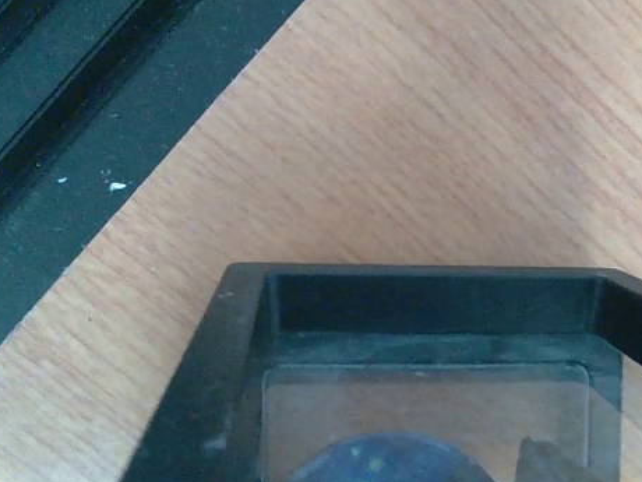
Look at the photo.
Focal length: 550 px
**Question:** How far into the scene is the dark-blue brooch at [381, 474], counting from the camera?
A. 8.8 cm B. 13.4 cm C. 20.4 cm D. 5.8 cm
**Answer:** A. 8.8 cm

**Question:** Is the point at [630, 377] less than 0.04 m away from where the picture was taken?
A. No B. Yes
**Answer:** A. No

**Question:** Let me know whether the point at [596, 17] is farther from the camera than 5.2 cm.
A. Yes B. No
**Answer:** A. Yes

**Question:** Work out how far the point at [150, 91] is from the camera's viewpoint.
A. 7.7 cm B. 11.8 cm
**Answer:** B. 11.8 cm

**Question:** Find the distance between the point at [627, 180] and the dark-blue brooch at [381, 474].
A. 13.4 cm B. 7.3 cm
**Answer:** B. 7.3 cm

